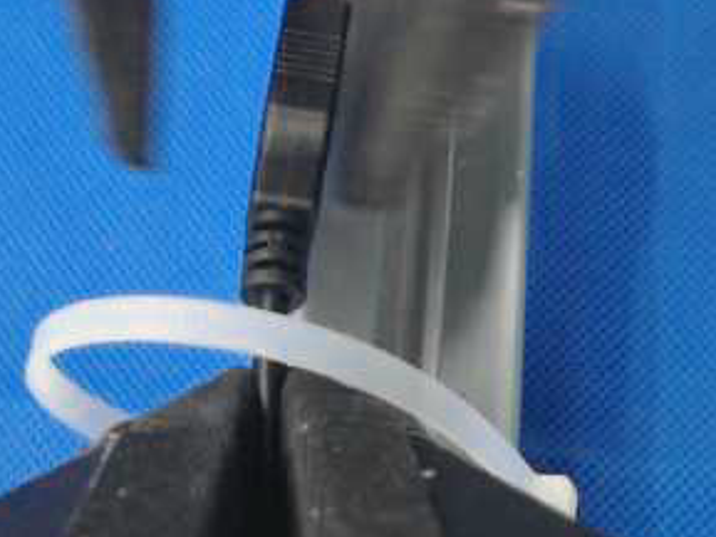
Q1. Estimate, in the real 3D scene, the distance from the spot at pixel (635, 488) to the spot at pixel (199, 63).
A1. 9.3 cm.

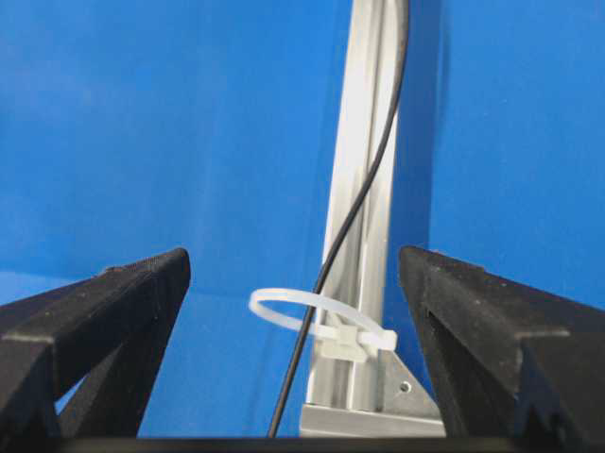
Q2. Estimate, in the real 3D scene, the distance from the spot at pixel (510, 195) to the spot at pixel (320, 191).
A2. 9.9 cm.

